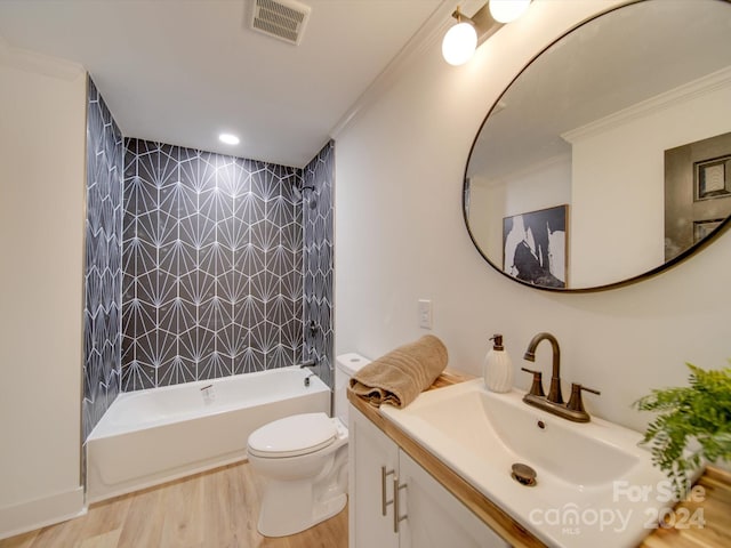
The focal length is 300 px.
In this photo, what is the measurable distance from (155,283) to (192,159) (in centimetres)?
116

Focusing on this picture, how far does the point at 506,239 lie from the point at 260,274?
2.46 metres

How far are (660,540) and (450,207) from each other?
1.11 metres

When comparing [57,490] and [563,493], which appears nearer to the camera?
[563,493]

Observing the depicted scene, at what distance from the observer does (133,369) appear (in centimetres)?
250

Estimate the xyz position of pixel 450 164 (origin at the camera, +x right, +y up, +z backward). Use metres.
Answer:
(0.37, 0.48, -1.31)

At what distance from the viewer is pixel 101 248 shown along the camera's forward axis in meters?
1.97

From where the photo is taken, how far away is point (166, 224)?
262cm

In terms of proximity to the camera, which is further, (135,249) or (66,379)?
(135,249)

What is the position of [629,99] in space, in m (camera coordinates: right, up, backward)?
(0.68, 0.45, -0.77)

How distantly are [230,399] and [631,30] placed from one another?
3.22m

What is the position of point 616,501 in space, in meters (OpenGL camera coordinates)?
(0.44, -0.40, -0.52)

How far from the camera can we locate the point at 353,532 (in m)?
1.05

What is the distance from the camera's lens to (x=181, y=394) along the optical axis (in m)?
2.54

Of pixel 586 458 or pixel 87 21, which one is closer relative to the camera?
pixel 586 458

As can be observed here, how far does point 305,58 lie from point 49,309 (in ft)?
6.19

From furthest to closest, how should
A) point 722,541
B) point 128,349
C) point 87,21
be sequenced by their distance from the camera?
point 128,349
point 87,21
point 722,541

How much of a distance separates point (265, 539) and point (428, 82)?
93.5 inches

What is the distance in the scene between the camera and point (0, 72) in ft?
4.91

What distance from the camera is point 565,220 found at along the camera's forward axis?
0.90 m

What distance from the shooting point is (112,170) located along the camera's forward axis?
2203 millimetres

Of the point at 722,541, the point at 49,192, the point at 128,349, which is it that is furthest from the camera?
the point at 128,349

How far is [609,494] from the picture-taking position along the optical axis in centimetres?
56
